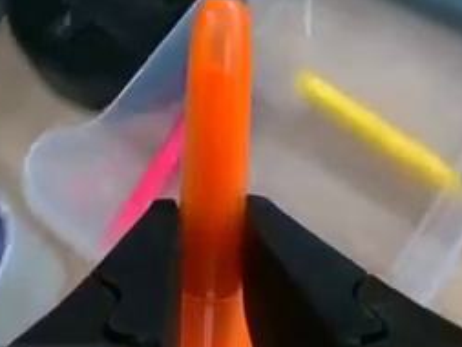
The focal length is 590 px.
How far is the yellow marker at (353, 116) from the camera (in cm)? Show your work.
Physical size ~ 8.6 cm
Endpoints: (296, 78), (459, 187)
Apparent size = sqrt((459 - 296)**2 + (187 - 78)**2) = 196 px
Distance from the camera = focal length * physical size / apparent size = 590 * 8.6 / 196 = 25.9 cm
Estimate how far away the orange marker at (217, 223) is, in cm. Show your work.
Physical size ~ 1.1 cm
Endpoints: (180, 223), (244, 224)
Apparent size = sqrt((244 - 180)**2 + (224 - 223)**2) = 64 px
Distance from the camera = focal length * physical size / apparent size = 590 * 1.1 / 64 = 10.1 cm
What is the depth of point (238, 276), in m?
0.098
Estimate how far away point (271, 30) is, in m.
0.308
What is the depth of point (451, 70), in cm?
27.8
